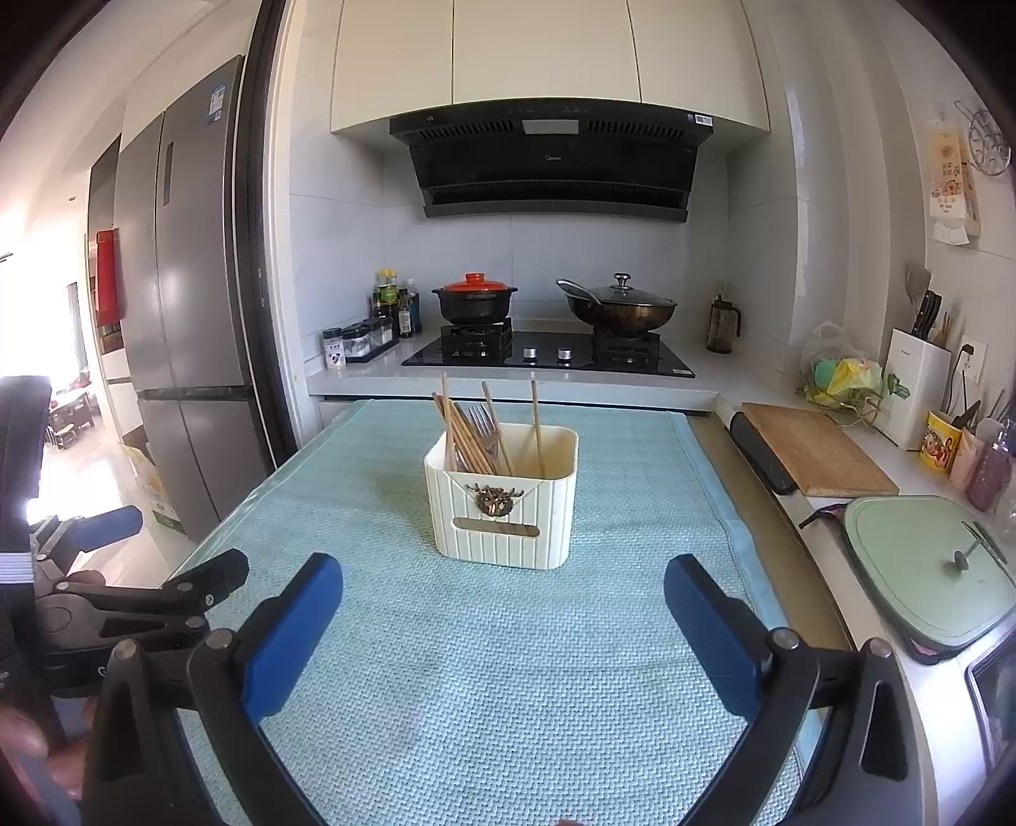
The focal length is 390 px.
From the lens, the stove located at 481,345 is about 107.9 cm away.
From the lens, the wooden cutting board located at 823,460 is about 46.0 cm away.
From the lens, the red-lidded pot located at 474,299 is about 102.5 cm away.
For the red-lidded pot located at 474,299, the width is 20.4 cm.
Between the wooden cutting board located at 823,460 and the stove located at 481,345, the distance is 89.0 cm.
